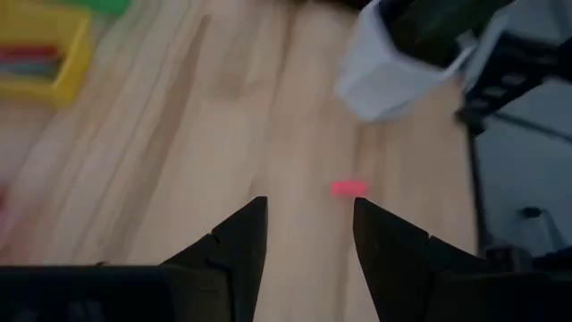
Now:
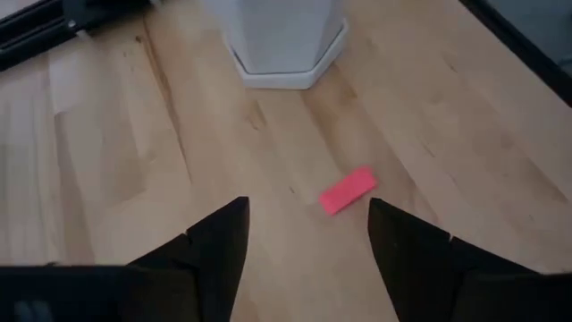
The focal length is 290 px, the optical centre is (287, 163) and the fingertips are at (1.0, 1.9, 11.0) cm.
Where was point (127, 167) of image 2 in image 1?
[234, 80]
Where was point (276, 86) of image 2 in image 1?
[351, 107]
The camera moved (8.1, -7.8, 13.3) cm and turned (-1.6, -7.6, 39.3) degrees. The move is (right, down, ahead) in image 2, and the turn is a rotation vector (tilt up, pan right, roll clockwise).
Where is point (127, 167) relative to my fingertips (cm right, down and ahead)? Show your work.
Match in image 1: (234, 80)
Lens distortion: small
Without the rotation = (234, 80) rotated by (1.6, 7.6, -39.3) degrees = (228, 113)
Parallax in x = 228 - 127 = 101 px
Pixels from centre = 228 - 287 = -59 px
Depth = (focal length · move right - pixels from centre · move ahead) / parallax = (290 · 8.1 - (-59) · 13.3) / 101 = (2349 - (-784.7)) / 101 = 3133.7 / 101 = 31.0 cm
Right of the camera ≈ -17.3 cm
Down from the camera ≈ 0.5 cm
Offset = (right, down, depth) - fingertips = (-17.3, 0.5, 31.0) - (1.0, 1.9, 11.0) = (-18.3, -1.4, 20.0) cm
Between the fingers? no
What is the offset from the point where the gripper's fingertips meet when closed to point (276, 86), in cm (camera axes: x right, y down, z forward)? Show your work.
Match in image 1: (351, 107)
Lens distortion: small
Without the rotation = (351, 107) rotated by (1.6, 7.6, -39.3) degrees = (335, 56)
Parallax in x = 335 - 276 = 59 px
Pixels from centre = 335 - 287 = 48 px
Depth = (focal length · move right - pixels from centre · move ahead) / parallax = (290 · 8.1 - 48 · 13.3) / 59 = (2349 - 638.4) / 59 = 1710.6 / 59 = 29.0 cm
Right of the camera = (x - centre x) · depth / focal length = (276 - 287) · 29.0 / 290 = -1.1 cm
Down from the camera = (y - centre y) · depth / focal length = (86 - 163) · 29.0 / 290 = -7.7 cm
Offset = (right, down, depth) - fingertips = (-1.1, -7.7, 29.0) - (1.0, 1.9, 11.0) = (-2.1, -9.6, 18.0) cm
Between the fingers? no
